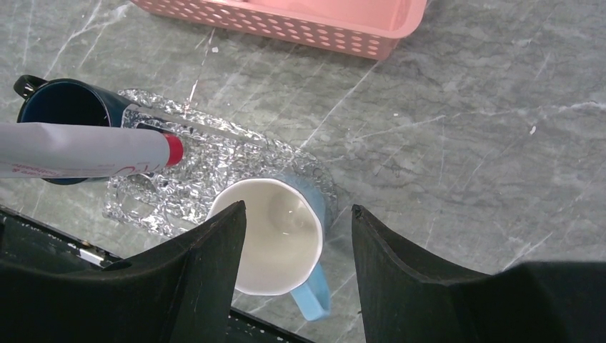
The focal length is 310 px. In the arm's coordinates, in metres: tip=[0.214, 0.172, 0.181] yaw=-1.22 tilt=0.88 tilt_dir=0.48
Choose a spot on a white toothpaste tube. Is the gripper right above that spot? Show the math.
White toothpaste tube: at (47, 150)
Where the gripper would land: (330, 187)
Offset right in the picture ~ -0.119 m
Offset up in the picture ~ 0.029 m
Picture right, in the arm's axes = (cos(yaw), sin(yaw)) = (cos(-1.22), sin(-1.22)) = (0.344, -0.939)
Picture up, in the arm's axes = (-sin(yaw), cos(yaw)) = (0.939, 0.344)
Move = offset right * picture right + offset up * picture up = -0.119 * (0.344, -0.939) + 0.029 * (0.939, 0.344) = (-0.014, 0.122) m
Target = tip + move = (0.214, 0.172) + (-0.014, 0.122) = (0.200, 0.294) m
Length of the move = sqrt((-0.014)**2 + 0.122**2) = 0.123 m
Lined up (within 0.02 m)? 0.123 >= 0.02, so no
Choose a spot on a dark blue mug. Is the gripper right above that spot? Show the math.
Dark blue mug: at (63, 101)
Where the gripper would land: (330, 187)
Offset right in the picture ~ -0.237 m
Offset up in the picture ~ 0.080 m
Picture right, in the arm's axes = (cos(yaw), sin(yaw)) = (cos(-1.22), sin(-1.22)) = (0.344, -0.939)
Picture up, in the arm's axes = (-sin(yaw), cos(yaw)) = (0.939, 0.344)
Move = offset right * picture right + offset up * picture up = -0.237 * (0.344, -0.939) + 0.080 * (0.939, 0.344) = (-0.006, 0.250) m
Target = tip + move = (0.214, 0.172) + (-0.006, 0.250) = (0.208, 0.422) m
Length of the move = sqrt((-0.006)**2 + 0.250**2) = 0.250 m
Lined up (within 0.02 m)? 0.250 >= 0.02, so no
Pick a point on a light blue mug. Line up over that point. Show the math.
Light blue mug: at (281, 268)
Where the gripper would land: (330, 187)
Offset right in the picture ~ -0.031 m
Offset up in the picture ~ -0.060 m
Picture right, in the arm's axes = (cos(yaw), sin(yaw)) = (cos(-1.22), sin(-1.22)) = (0.344, -0.939)
Picture up, in the arm's axes = (-sin(yaw), cos(yaw)) = (0.939, 0.344)
Move = offset right * picture right + offset up * picture up = -0.031 * (0.344, -0.939) + (-0.060) * (0.939, 0.344) = (-0.067, 0.008) m
Target = tip + move = (0.214, 0.172) + (-0.067, 0.008) = (0.147, 0.180) m
Length of the move = sqrt((-0.067)**2 + 0.008**2) = 0.067 m
Lined up to begin with (within 0.02 m)? 0.067 >= 0.02, so no
